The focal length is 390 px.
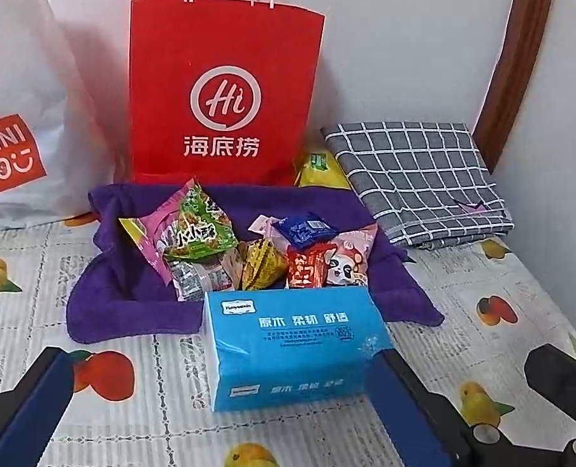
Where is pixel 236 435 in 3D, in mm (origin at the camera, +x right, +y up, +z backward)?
(-36, -162, -282)

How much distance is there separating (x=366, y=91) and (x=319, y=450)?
0.546 meters

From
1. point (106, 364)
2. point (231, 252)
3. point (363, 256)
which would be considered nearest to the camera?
point (106, 364)

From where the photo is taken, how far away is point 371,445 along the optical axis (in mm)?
298

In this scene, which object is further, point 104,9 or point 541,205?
point 541,205

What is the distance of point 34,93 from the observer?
0.316 meters

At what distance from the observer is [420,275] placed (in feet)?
1.649

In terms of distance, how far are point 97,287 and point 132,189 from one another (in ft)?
0.587

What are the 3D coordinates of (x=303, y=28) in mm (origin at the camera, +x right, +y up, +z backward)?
(27, 241, -419)

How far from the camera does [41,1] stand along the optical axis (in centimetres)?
28.9

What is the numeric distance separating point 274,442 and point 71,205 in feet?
1.180

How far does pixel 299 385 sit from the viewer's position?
30.0 centimetres

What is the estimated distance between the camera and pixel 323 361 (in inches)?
11.56

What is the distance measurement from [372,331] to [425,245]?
25.9cm

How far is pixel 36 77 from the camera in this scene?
12.11 inches

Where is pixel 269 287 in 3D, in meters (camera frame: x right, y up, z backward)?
(-0.020, -0.058, -0.418)

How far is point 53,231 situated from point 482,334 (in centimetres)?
54.7

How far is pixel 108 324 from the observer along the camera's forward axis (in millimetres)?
317

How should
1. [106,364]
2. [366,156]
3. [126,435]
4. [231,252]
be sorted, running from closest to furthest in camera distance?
[126,435] → [106,364] → [231,252] → [366,156]

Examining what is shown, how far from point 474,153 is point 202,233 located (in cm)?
59.5

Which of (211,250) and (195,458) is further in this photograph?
(211,250)

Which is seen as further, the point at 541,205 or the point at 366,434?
the point at 541,205

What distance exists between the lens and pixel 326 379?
0.306m
